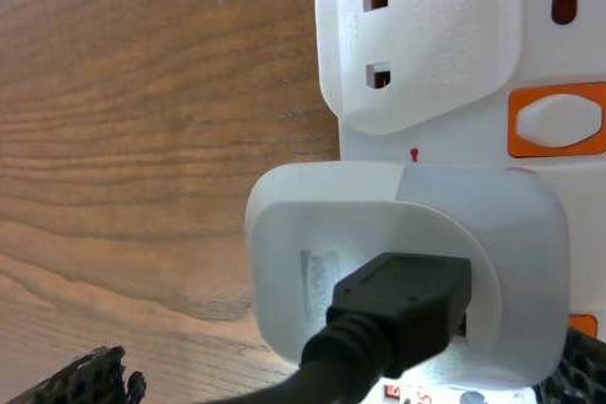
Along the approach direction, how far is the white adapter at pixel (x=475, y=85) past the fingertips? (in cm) roughly 2.5 centimetres
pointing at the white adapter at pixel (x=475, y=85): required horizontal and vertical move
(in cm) 3.8 centimetres to the right / 6.1 centimetres up
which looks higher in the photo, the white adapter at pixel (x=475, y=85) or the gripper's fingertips the white adapter at pixel (x=475, y=85)
